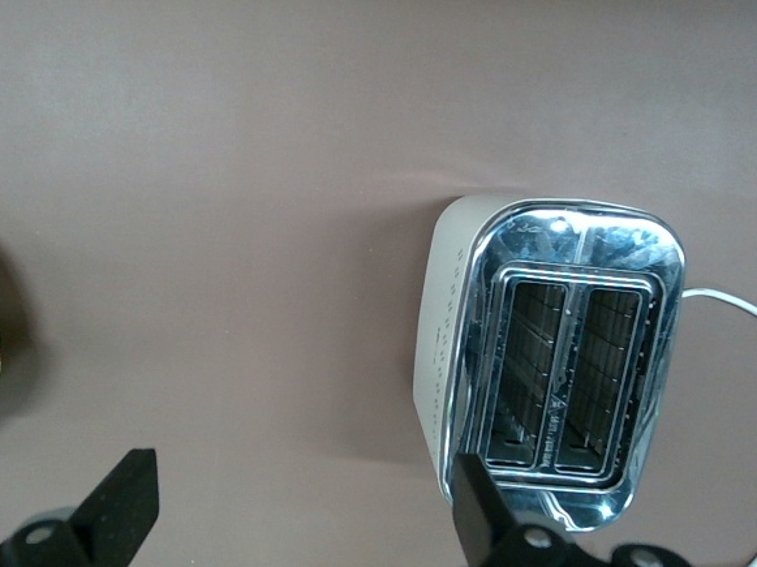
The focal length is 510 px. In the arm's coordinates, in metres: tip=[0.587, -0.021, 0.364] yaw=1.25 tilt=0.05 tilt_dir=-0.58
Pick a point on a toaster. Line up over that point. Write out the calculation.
Toaster: at (550, 316)
Where the gripper would land: (334, 279)
Offset right in the picture ≈ 0.157 m
Offset up in the picture ≈ 0.000 m
Picture right, in the arm's axes = (cos(yaw), sin(yaw)) = (cos(1.25), sin(1.25)) = (0.315, 0.949)
Picture up, in the arm's axes = (-sin(yaw), cos(yaw)) = (-0.949, 0.315)
Move = offset right × picture right + offset up × picture up = 0.157 × (0.315, 0.949) + 0.000 × (-0.949, 0.315) = (0.049, 0.149) m
New position = tip + move = (0.587, -0.021) + (0.049, 0.149) = (0.636, 0.128) m
Distance to move = √(0.049² + 0.149²) = 0.157 m
Lined up already (within 0.02 m)? 0.157 ≥ 0.02, so no
